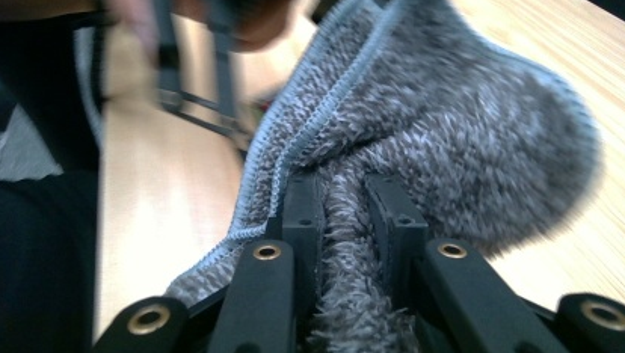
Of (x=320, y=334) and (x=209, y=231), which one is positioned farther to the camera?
(x=209, y=231)

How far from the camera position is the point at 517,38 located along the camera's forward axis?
0.37 meters

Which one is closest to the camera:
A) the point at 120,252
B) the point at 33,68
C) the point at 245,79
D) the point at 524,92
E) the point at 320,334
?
the point at 320,334

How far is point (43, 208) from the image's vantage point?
0.837 ft

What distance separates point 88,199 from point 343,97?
0.27 metres

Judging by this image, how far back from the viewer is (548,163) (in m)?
0.09

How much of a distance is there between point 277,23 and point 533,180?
0.443ft

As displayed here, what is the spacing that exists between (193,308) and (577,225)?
0.26 meters

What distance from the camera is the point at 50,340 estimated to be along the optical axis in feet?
0.64

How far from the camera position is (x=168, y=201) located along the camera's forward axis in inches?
8.71

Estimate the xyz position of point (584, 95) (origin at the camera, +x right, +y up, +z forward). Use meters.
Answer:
(0.262, 0.078, 0.312)

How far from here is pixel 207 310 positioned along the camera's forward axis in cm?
6.6

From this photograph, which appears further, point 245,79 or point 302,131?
point 245,79

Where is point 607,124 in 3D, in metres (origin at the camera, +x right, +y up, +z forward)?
(0.263, 0.046, 0.289)

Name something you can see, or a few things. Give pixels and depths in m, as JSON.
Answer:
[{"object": "cloth", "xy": [462, 136], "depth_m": 0.098}]

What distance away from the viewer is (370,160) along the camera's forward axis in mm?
105

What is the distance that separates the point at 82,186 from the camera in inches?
11.63
